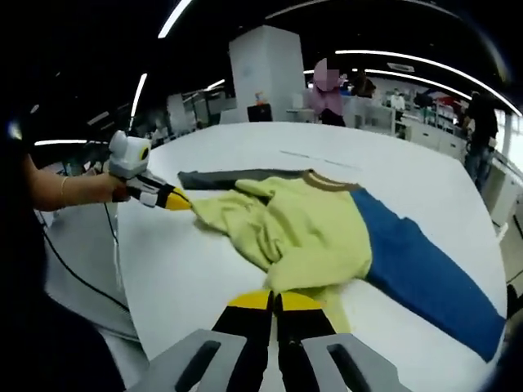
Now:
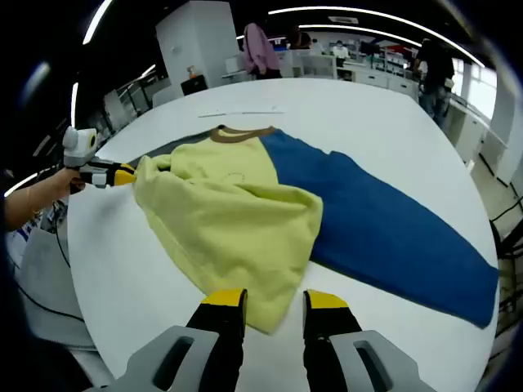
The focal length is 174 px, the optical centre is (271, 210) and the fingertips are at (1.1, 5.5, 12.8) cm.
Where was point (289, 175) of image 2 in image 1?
[375, 232]
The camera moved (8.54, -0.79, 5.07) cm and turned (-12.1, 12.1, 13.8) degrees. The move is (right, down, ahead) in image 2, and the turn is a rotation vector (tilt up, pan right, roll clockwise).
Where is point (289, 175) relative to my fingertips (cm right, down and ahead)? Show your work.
Match in image 1: (375, 232)
Lens distortion: too large to triangulate
Estimated depth: about 21.1 cm
Right of the camera = (x - centre x) * depth / focal length = (289 - 271) * 21.1 / 174 = 2.2 cm
Down from the camera = (y - centre y) * depth / focal length = (175 - 210) * 21.1 / 174 = -4.2 cm
Offset = (right, down, depth) - fingertips = (2.2, -4.2, 21.1) - (1.1, 5.5, 12.8) = (1.1, -9.7, 8.3) cm
Between the fingers? no
